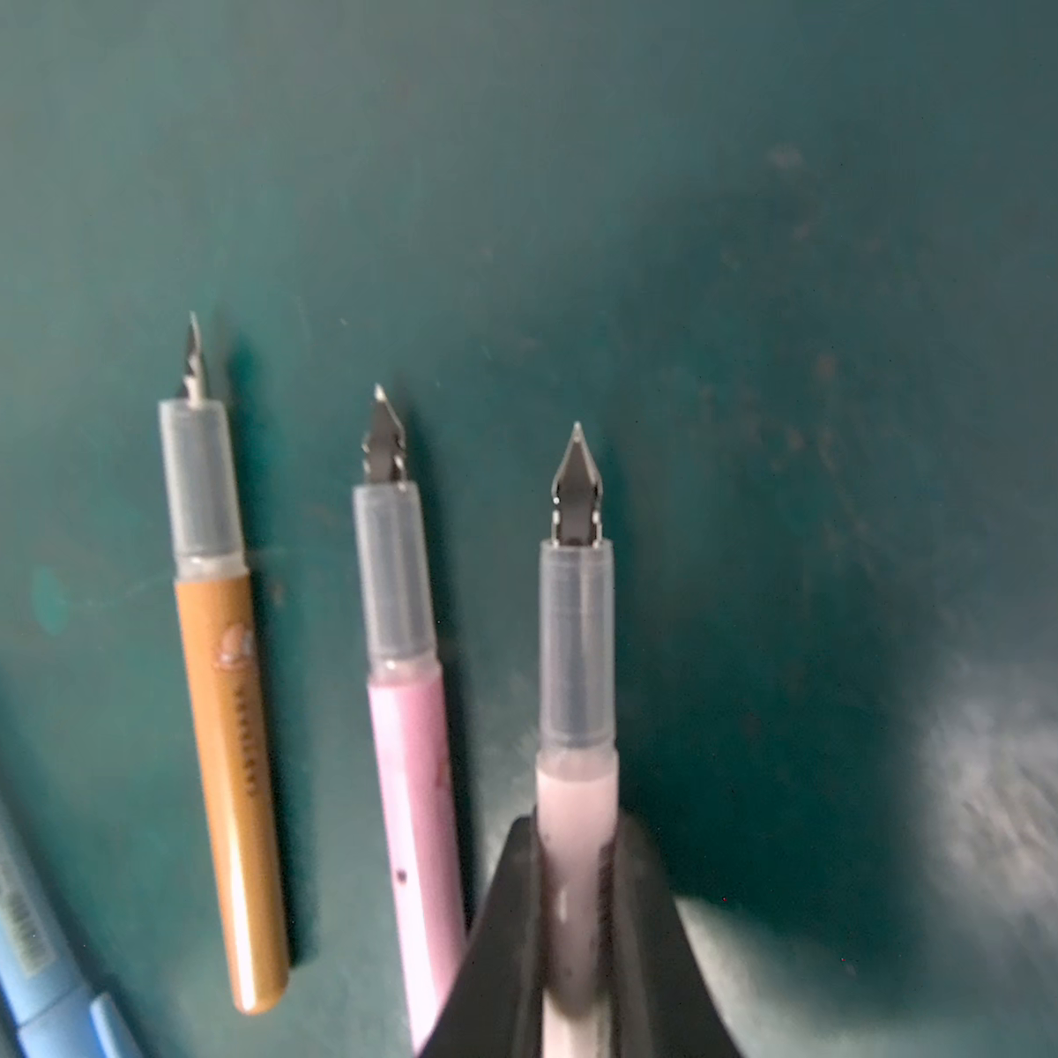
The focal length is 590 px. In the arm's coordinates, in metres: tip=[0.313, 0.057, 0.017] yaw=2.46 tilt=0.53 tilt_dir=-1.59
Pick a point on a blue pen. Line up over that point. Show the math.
Blue pen: at (70, 1023)
Where the gripper would land: (573, 850)
Gap right in the image ≈ -0.118 m
Gap up in the image ≈ -0.058 m
Image right, in the arm's axes = (cos(yaw), sin(yaw)) = (cos(2.46), sin(2.46)) = (-0.777, 0.630)
Image up, in the arm's axes = (-sin(yaw), cos(yaw)) = (-0.630, -0.777)
Move = gap right * image right + gap up * image up = -0.118 * (-0.777, 0.630) + (-0.058) * (-0.630, -0.777) = (0.128, -0.029) m
Goal = tip + move = (0.313, 0.057) + (0.128, -0.029) = (0.441, 0.028) m
Length of the move = sqrt(0.128^2 + (-0.029)^2) = 0.131 m
Already lined up (within 0.02 m)? 0.131 >= 0.02, so no
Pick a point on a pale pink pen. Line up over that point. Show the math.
Pale pink pen: at (405, 674)
Where the gripper would land: (573, 850)
Gap right in the image ≈ -0.027 m
Gap up in the image ≈ 0.026 m
Image right, in the arm's axes = (cos(yaw), sin(yaw)) = (cos(2.46), sin(2.46)) = (-0.777, 0.630)
Image up, in the arm's axes = (-sin(yaw), cos(yaw)) = (-0.630, -0.777)
Move = gap right * image right + gap up * image up = -0.027 * (-0.777, 0.630) + 0.026 * (-0.630, -0.777) = (0.005, -0.037) m
Goal = tip + move = (0.313, 0.057) + (0.005, -0.037) = (0.318, 0.020) m
Length of the move = sqrt(0.005^2 + (-0.037)^2) = 0.037 m
Already lined up (within 0.02 m)? 0.037 >= 0.02, so no
